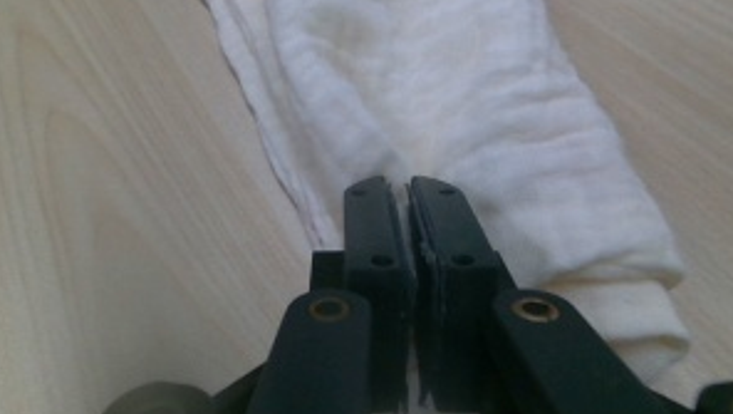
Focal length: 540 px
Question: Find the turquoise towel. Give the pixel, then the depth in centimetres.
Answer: I don't see a turquoise towel.

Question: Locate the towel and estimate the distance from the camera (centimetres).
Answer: (422, 43), 13.1 cm

